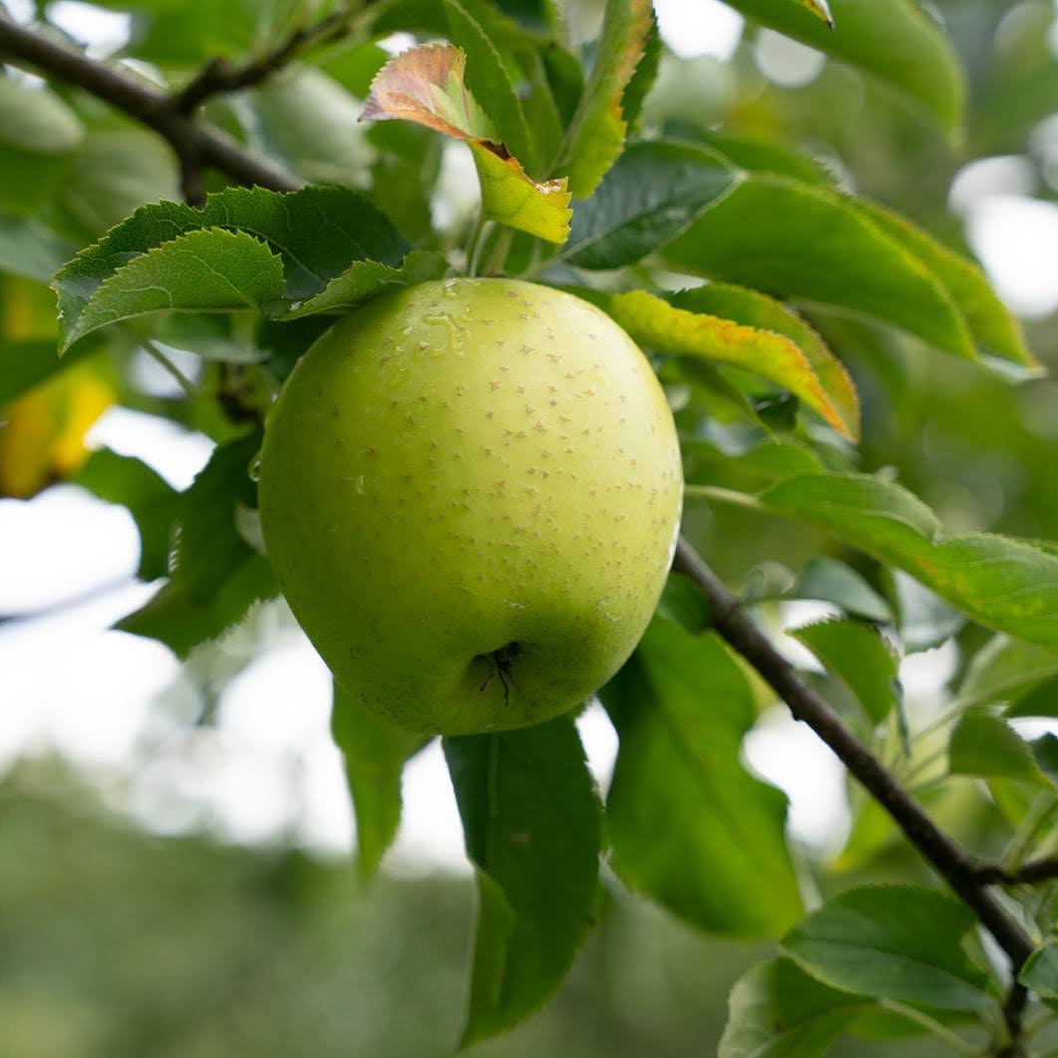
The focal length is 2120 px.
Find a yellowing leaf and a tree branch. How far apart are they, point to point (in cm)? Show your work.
Yellowing leaf: at (726, 348), depth ≈ 35.8 cm
Tree branch: at (860, 763), depth ≈ 38.5 cm
Difference in the image plane ≈ 7.8 cm
Depth difference = 38.5 − 35.8 = 2.7 cm
Distance = √(difference in the image plane² + depth difference²) = √(7.8² + 2.7²) = 8.3 cm
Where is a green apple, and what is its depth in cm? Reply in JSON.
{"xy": [471, 502], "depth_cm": 32.9}
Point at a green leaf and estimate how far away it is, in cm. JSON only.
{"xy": [977, 573], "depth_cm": 36.9}
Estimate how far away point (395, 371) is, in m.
0.337
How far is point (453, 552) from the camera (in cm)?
32.9
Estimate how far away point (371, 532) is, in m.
0.332
